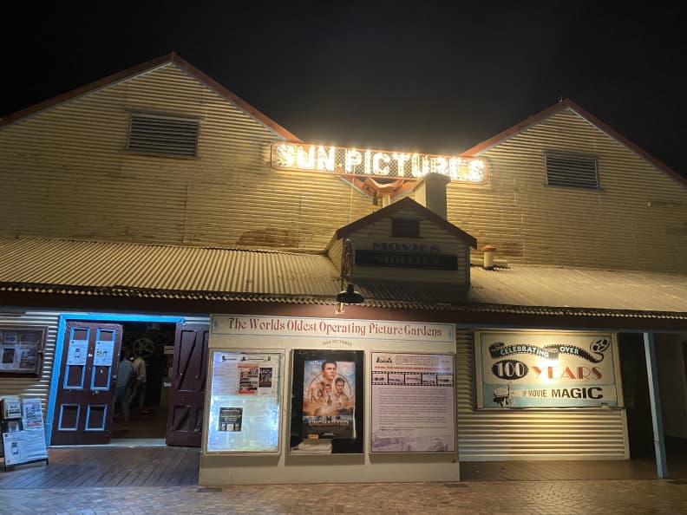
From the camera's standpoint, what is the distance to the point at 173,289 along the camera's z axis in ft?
23.7

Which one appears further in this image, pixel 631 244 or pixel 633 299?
pixel 631 244

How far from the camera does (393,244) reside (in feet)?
31.1

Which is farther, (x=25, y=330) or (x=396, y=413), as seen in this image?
(x=25, y=330)

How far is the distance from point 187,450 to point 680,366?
11.3 metres

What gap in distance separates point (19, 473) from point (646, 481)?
10113 mm

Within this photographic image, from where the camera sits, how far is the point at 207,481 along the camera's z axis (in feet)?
24.4

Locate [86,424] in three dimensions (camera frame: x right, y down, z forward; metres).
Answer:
(-5.14, 3.34, 9.92)

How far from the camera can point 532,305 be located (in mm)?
8164

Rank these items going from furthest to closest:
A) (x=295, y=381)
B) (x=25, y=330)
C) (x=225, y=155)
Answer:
(x=225, y=155)
(x=25, y=330)
(x=295, y=381)

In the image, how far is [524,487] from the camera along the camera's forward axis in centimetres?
775

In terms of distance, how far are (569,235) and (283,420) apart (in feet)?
27.8

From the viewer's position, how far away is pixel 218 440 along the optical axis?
755 cm

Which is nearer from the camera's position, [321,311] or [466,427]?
[321,311]

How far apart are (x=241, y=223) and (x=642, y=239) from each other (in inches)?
392

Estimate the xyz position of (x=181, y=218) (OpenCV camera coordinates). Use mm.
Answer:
(-3513, -857, 10773)

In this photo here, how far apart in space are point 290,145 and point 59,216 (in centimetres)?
515

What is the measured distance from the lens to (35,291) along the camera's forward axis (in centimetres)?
703

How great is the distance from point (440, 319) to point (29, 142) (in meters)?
9.43

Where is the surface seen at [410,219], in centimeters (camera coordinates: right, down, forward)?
(132, -74, 972)

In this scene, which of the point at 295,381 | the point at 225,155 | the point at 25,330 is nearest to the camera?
the point at 295,381

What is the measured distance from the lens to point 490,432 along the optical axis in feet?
32.0

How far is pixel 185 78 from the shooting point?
1161 cm
